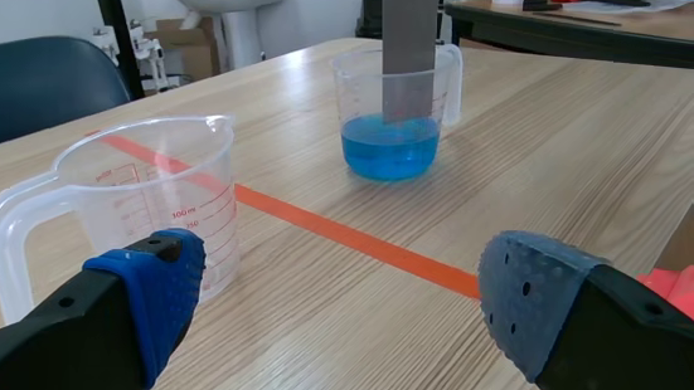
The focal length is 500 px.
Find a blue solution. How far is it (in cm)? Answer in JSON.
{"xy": [382, 150], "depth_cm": 37.6}
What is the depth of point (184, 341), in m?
0.258
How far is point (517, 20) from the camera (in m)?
0.933
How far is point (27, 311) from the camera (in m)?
0.243
